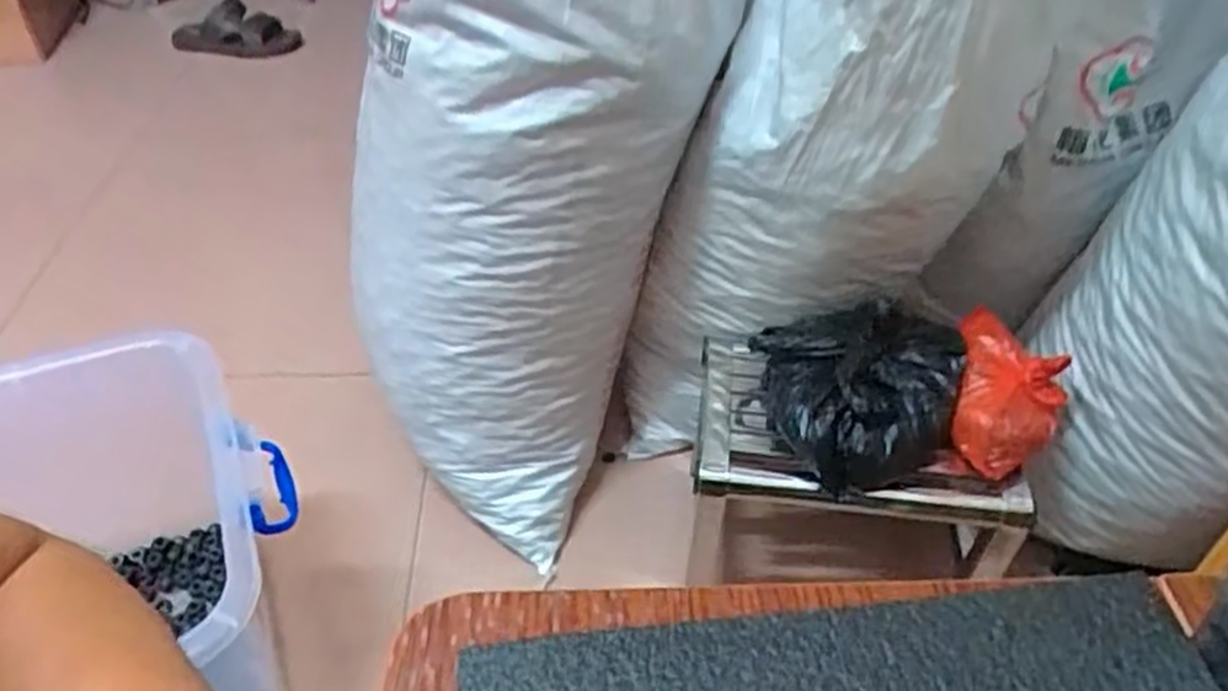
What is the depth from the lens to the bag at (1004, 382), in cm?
81.6
